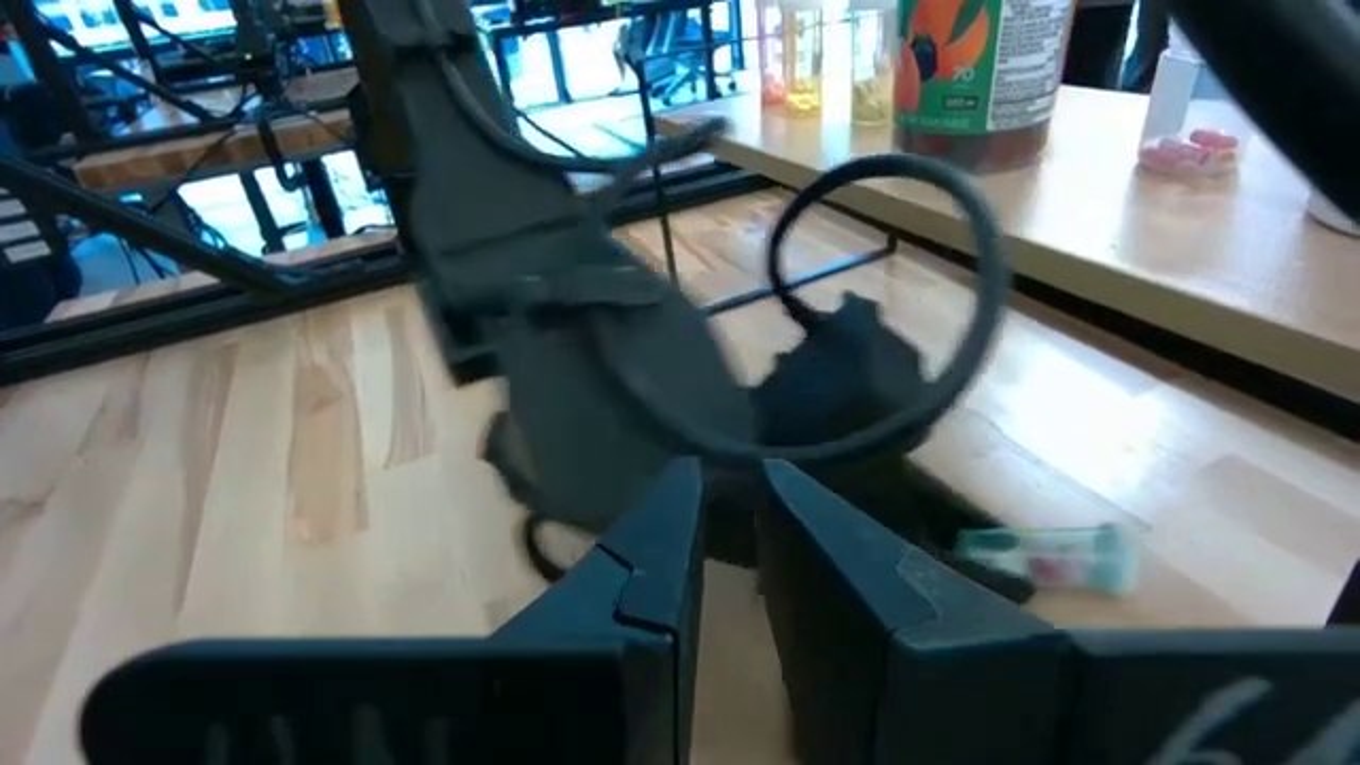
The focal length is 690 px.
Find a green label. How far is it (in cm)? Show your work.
Location: (980, 54)
Edge pixels: (897, 66), (1059, 66)
Apparent size = 1059 − 897 = 162 px
True size ≈ 6.0 cm
Depth = focal length × true size / apparent size = 690 × 6.0 / 162 = 25.6 cm
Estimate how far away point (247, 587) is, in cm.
32.7
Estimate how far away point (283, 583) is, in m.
0.328
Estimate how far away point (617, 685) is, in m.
0.033
